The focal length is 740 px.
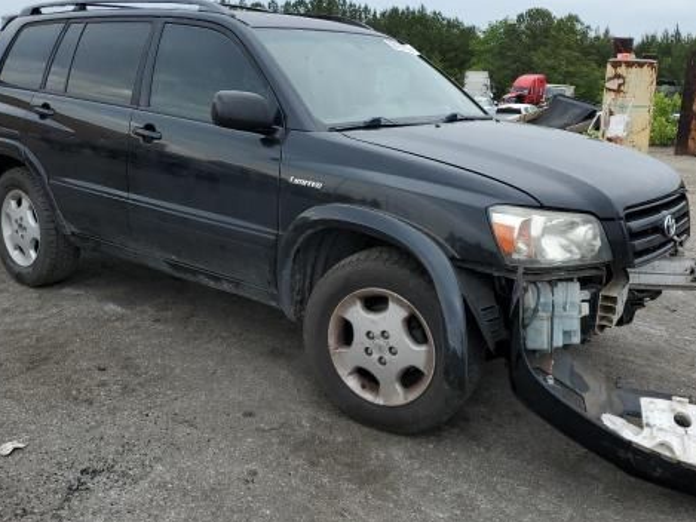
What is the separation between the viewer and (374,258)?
319 cm

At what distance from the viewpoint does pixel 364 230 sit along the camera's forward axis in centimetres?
318

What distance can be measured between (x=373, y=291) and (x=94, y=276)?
2899mm

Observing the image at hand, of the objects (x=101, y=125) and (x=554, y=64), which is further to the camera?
(x=554, y=64)

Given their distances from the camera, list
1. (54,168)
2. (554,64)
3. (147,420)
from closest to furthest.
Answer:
1. (147,420)
2. (54,168)
3. (554,64)

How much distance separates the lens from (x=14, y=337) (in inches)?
165

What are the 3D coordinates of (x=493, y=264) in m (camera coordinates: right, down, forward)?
(0.57, 0.01, 2.89)

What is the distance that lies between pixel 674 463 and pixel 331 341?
4.77 ft

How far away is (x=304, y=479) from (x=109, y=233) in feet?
7.27

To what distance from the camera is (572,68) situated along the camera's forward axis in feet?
258

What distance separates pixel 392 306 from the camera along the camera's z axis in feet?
10.3

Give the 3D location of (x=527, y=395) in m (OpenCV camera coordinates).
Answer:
(0.69, 0.51, 2.86)

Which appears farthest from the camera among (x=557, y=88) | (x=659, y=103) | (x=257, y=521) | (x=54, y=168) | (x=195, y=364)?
(x=557, y=88)

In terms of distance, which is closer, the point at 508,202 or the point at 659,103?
the point at 508,202

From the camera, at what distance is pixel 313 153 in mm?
3369

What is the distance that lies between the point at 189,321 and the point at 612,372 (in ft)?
8.05

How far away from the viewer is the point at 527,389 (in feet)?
9.37

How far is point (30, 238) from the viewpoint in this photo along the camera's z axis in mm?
4968

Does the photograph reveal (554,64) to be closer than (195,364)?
No

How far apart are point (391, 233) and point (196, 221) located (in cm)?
125

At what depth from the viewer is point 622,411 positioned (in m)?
3.09

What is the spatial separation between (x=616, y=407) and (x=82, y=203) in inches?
126

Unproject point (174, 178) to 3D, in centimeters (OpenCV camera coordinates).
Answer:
(-91, -43, 392)
